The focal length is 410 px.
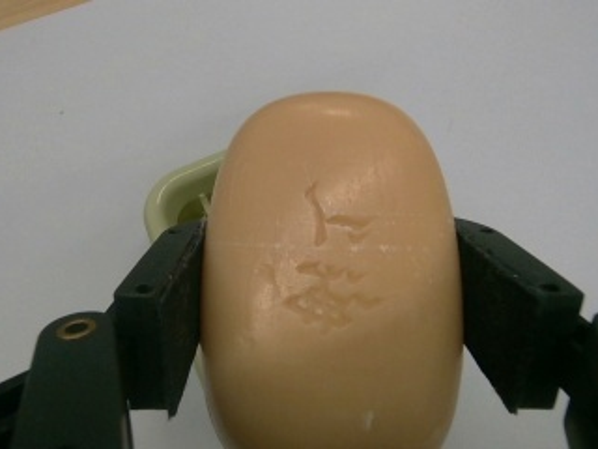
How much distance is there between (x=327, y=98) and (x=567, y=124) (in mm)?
179

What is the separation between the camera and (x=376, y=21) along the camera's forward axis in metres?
0.250

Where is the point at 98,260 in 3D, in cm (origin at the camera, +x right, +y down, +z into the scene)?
(-9.4, 1.7, 18.5)

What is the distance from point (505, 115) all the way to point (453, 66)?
4.2 cm

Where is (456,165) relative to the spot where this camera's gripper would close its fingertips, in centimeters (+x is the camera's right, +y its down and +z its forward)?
(7.3, -3.7, 9.0)

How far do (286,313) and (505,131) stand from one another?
0.609ft

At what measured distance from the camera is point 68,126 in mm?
220

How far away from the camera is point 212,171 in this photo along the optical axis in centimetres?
17.0

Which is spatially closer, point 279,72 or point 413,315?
point 413,315

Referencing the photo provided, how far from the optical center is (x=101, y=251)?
0.187 metres

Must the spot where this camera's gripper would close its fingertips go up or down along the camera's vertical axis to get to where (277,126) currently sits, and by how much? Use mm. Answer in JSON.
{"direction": "up", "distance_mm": 29}

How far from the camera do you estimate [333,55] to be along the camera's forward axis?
0.238 m

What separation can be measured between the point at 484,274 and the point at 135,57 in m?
0.239

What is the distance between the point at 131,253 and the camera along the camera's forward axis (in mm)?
187

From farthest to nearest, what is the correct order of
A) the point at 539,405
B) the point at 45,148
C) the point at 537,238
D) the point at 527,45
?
1. the point at 527,45
2. the point at 45,148
3. the point at 537,238
4. the point at 539,405

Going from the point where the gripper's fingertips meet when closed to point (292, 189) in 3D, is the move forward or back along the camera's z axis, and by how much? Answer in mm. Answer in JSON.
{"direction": "back", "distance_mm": 31}

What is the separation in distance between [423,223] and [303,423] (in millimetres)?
44

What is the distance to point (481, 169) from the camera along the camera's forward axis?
0.665ft

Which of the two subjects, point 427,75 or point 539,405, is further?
point 427,75

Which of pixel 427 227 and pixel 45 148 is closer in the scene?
pixel 427 227

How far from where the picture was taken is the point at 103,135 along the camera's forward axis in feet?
0.711

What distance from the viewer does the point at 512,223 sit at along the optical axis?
0.190 metres

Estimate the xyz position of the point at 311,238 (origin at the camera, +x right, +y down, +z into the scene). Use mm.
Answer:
(2, 3, 79)

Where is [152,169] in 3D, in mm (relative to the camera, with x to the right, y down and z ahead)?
(-76, -29, 207)

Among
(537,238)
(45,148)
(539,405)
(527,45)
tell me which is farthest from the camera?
(527,45)

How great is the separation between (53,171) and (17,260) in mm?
50

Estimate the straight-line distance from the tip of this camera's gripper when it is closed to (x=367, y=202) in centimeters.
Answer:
3.5
